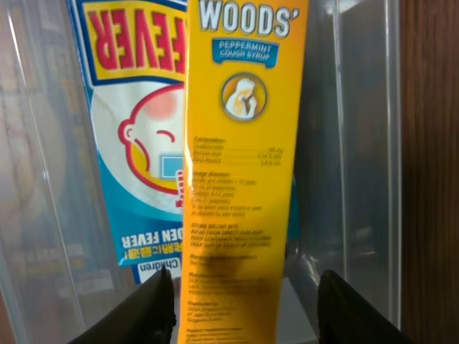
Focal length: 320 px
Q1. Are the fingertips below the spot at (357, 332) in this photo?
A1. No.

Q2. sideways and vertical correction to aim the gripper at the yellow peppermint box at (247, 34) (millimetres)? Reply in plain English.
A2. 0 mm right and 70 mm up, roughly.

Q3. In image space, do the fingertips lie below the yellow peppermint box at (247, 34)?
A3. Yes.

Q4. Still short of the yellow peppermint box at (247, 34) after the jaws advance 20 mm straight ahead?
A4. yes

